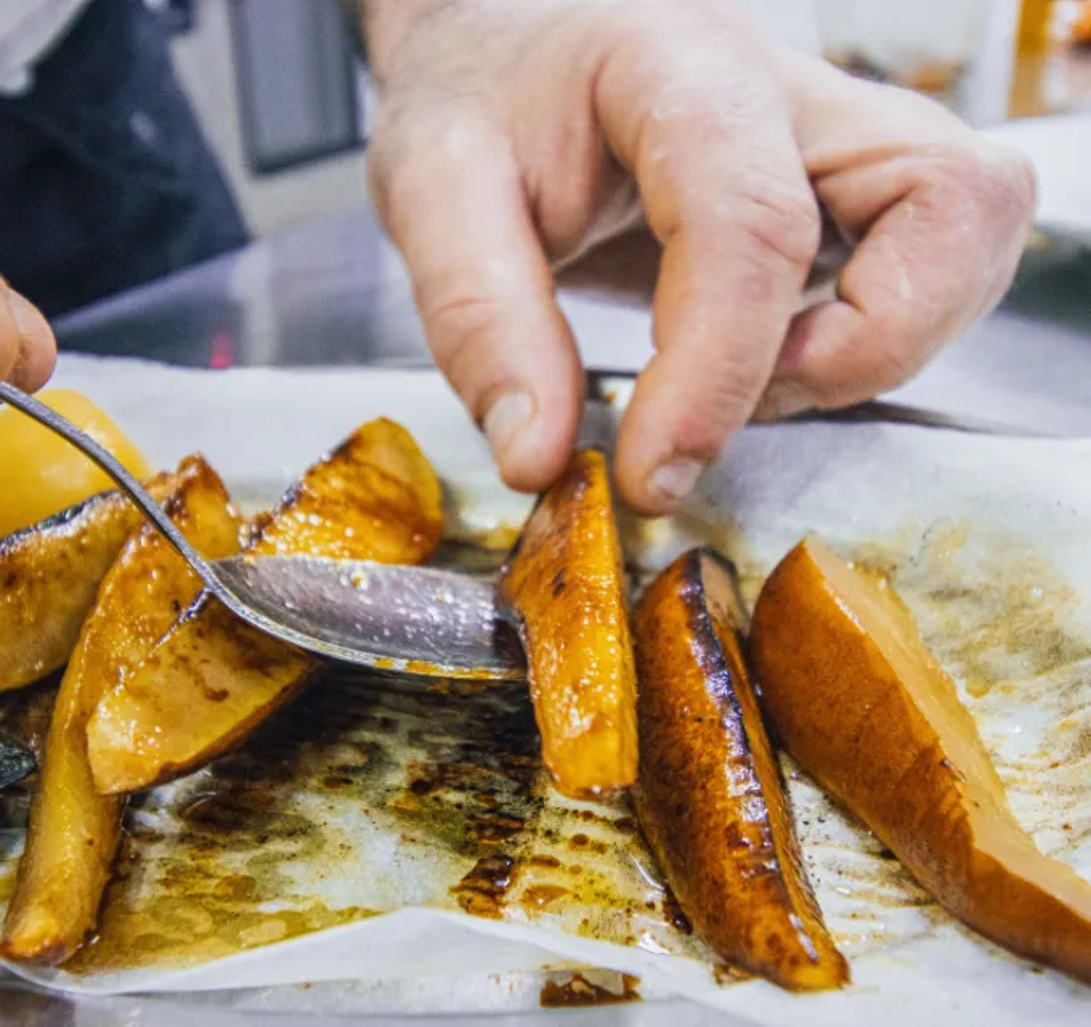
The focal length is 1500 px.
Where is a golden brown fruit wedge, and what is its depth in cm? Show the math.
Location: (721, 783)
Edge pixels: (663, 572), (775, 982)
Size in the image = √((775 − 663)² + (982 − 572)²) = 425 px
Real size ≈ 7.5 cm
Depth = focal length × real size ÷ size in the image = 1500 × 7.5 ÷ 425 = 26.5 cm
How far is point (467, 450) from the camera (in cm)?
37.7
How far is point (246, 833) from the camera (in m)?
0.278
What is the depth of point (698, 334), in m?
0.317
